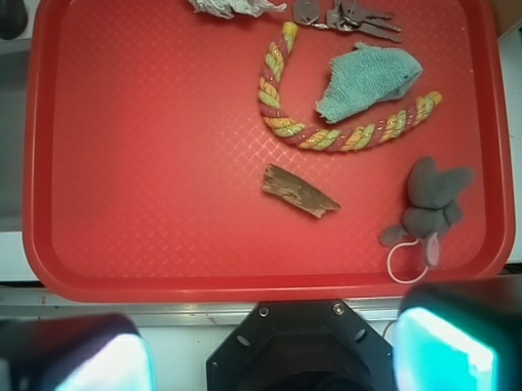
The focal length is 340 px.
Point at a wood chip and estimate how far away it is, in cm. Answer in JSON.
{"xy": [300, 191], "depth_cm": 27.6}
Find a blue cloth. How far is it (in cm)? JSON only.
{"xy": [366, 82], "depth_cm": 26.7}
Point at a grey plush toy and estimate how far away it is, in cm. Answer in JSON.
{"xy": [430, 200], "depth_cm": 26.0}
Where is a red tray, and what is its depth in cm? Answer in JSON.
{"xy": [150, 167], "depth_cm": 28.7}
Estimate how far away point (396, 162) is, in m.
0.290
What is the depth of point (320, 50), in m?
0.294
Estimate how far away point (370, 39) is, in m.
0.296
